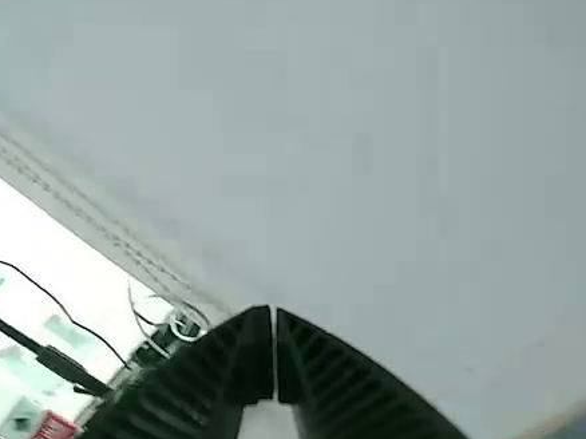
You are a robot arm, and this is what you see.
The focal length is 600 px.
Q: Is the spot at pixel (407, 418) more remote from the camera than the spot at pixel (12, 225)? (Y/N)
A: N.
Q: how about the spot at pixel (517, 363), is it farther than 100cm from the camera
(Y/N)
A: N.
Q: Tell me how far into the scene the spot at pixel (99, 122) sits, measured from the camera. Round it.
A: 54cm.
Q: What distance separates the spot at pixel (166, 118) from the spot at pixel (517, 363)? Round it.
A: 41cm.
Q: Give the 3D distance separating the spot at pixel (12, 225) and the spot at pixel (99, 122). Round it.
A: 30cm.
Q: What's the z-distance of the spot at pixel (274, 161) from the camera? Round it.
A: 54cm.
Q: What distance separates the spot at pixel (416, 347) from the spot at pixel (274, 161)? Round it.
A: 23cm.
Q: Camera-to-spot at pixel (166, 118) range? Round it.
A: 53cm.
